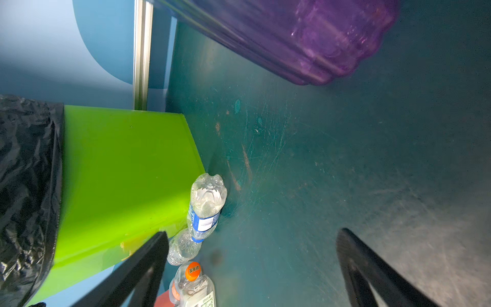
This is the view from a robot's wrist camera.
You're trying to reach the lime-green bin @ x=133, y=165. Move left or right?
Left
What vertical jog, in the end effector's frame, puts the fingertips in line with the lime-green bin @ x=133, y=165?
Down: 0.084 metres
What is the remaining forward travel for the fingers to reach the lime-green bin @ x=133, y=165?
0.191 metres
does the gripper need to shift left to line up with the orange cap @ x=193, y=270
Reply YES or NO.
YES
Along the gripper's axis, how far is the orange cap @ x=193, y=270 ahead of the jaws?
0.157 metres
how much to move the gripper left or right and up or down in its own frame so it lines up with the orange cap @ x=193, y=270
Left: 0.113 metres, down: 0.319 metres
